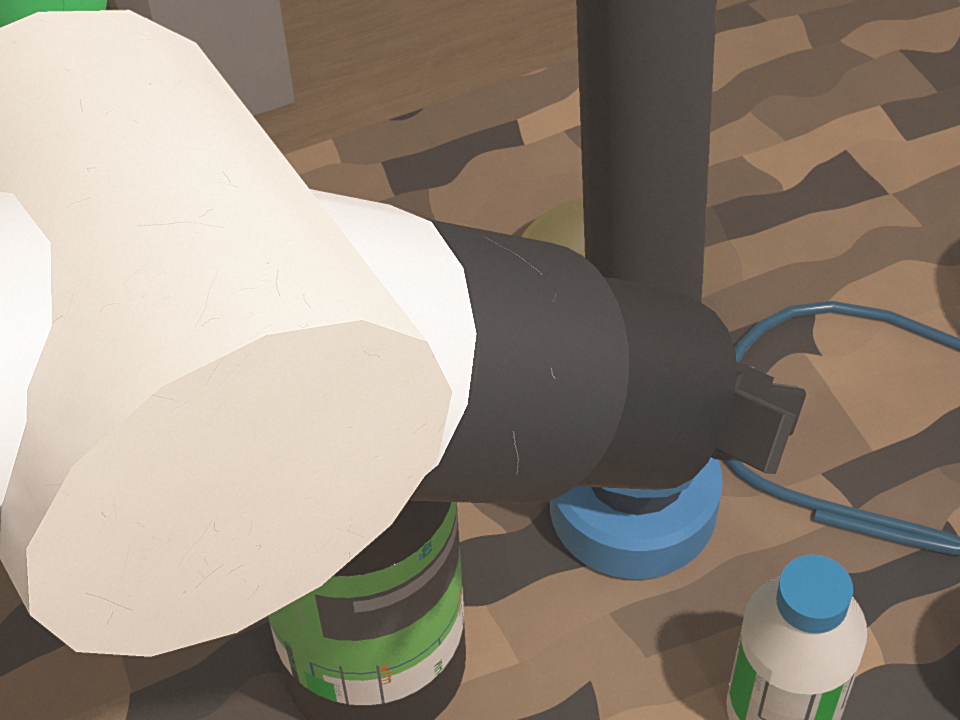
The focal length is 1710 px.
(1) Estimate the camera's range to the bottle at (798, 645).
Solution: 712mm
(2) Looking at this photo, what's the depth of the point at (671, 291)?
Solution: 514mm
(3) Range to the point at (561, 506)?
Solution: 828mm
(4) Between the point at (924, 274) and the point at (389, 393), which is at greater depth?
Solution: the point at (924, 274)
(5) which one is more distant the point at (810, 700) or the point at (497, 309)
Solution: the point at (810, 700)
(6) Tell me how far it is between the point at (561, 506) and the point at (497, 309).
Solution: 414mm
